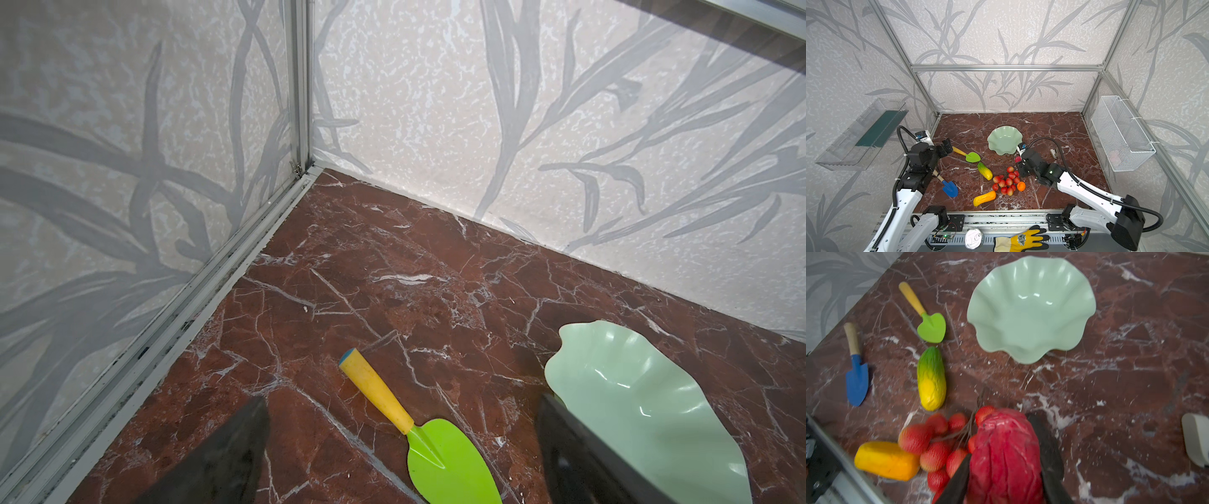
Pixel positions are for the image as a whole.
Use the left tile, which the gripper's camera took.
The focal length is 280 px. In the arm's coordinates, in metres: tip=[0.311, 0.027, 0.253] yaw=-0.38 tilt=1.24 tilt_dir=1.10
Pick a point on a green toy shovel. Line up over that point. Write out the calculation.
Green toy shovel: pixel (449, 465)
Spot straight below the gripper: (336, 496)
Offset right in the image ≈ 0.115 m
Offset up in the image ≈ 0.023 m
Image right, in the arm's axes = (cos(yaw), sin(yaw)) = (cos(-0.38), sin(-0.38)) = (0.929, -0.371)
Image up, in the arm's axes = (-sin(yaw), cos(yaw)) = (0.371, 0.929)
Move = offset right × image right + offset up × image up = 0.115 × (0.929, -0.371) + 0.023 × (0.371, 0.929) = (0.115, -0.021) m
Target = tip + move = (0.311, 0.027) + (0.115, -0.021) = (0.426, 0.006) m
Distance to move = √(0.115² + (-0.021)²) = 0.117 m
Lined up before the move (within 0.02 m)? 0.117 ≥ 0.02, so no
